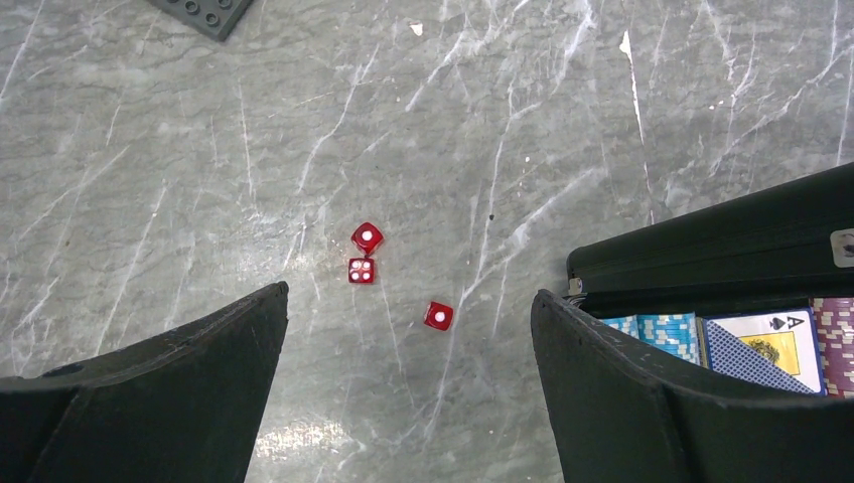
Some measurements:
fingertip-to-red die located at (440, 312) lateral offset: 16 mm to the right
forward reach from the jaw tips to the red die located at (440, 312): 75 mm
